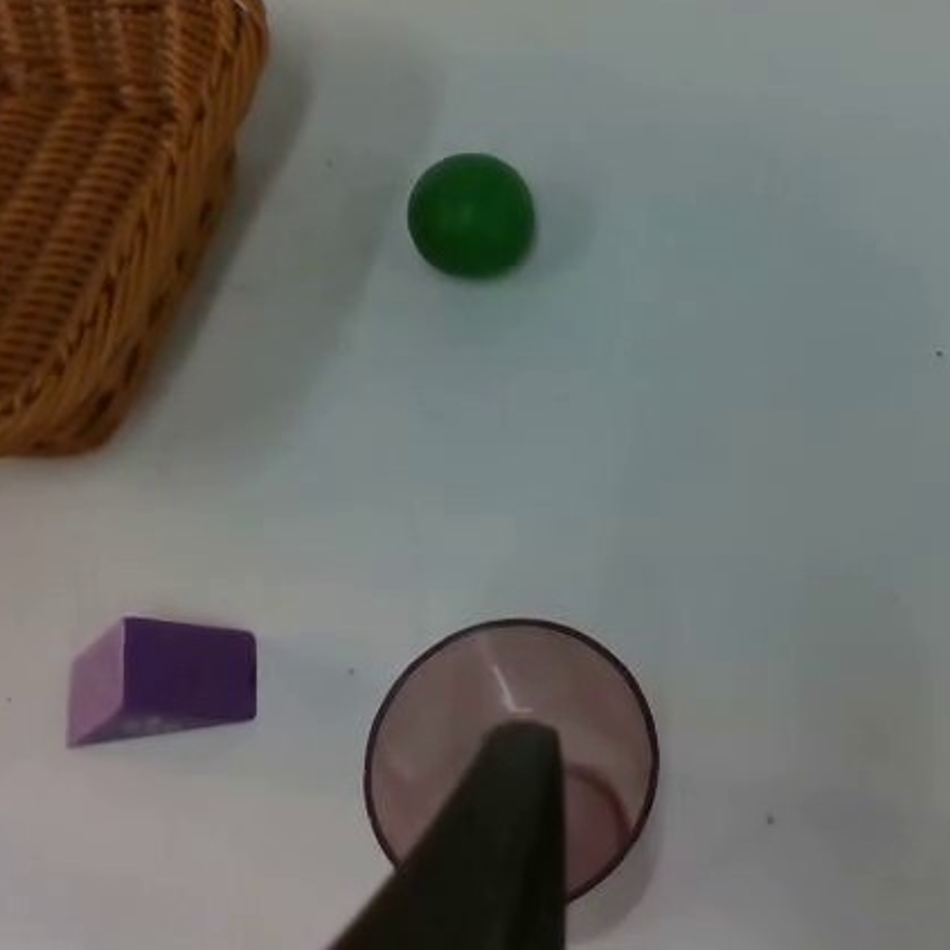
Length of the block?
Best guess, 2.2 in.

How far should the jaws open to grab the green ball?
About 1.7 in across.

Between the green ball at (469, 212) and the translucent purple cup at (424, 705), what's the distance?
roughly 7.7 in

